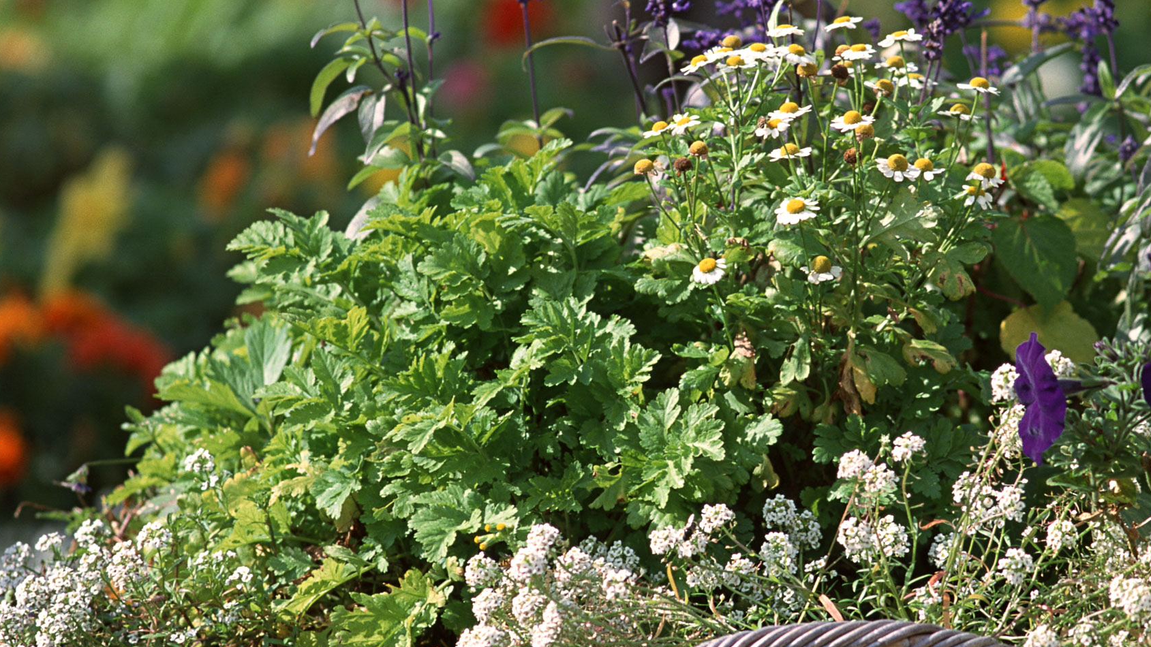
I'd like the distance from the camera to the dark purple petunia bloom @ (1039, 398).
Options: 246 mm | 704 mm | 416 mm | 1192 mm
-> 1192 mm
